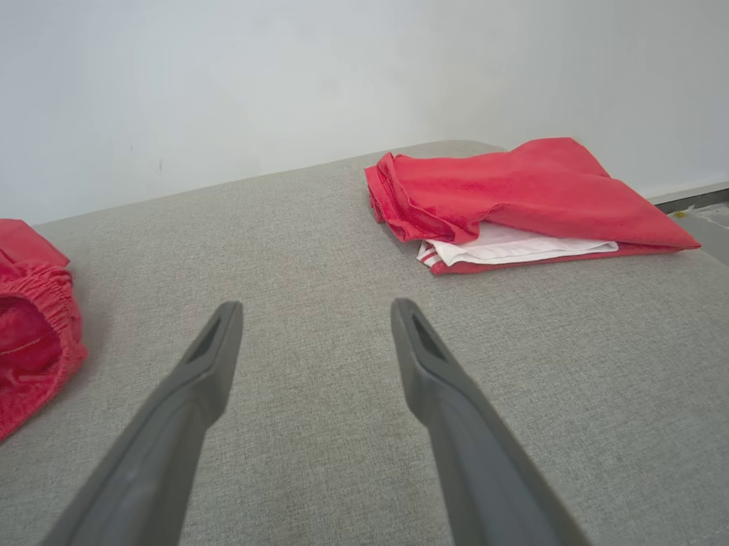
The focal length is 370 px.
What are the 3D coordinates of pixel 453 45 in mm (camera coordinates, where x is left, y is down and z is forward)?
(-145, -372, 646)

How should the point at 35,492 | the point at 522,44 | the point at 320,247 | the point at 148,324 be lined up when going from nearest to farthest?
the point at 35,492 → the point at 148,324 → the point at 320,247 → the point at 522,44

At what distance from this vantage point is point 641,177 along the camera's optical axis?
888 millimetres

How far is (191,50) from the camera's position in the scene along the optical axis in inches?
21.42

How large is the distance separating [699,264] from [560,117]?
582 mm

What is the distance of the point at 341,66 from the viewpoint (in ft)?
2.01

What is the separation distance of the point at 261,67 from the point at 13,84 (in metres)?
0.36

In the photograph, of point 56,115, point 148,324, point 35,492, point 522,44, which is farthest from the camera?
point 522,44

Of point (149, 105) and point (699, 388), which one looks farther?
point (149, 105)

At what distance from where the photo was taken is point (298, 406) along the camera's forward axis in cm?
19.3

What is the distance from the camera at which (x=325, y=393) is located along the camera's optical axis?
199 millimetres

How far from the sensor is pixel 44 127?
0.53 metres

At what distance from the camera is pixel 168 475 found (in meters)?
0.06

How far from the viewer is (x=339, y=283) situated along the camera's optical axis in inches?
10.46

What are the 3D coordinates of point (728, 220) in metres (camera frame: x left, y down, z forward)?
(-0.831, -0.120, 0.896)

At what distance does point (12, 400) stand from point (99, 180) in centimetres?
52.0

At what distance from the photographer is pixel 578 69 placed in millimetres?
721

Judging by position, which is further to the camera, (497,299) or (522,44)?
(522,44)

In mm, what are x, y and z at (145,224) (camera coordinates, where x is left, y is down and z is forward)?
(228, -52, 372)

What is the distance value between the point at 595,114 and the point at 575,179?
58.4 cm

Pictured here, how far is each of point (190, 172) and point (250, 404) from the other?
1.798ft

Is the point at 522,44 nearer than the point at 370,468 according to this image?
No

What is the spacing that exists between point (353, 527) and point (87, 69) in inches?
26.59
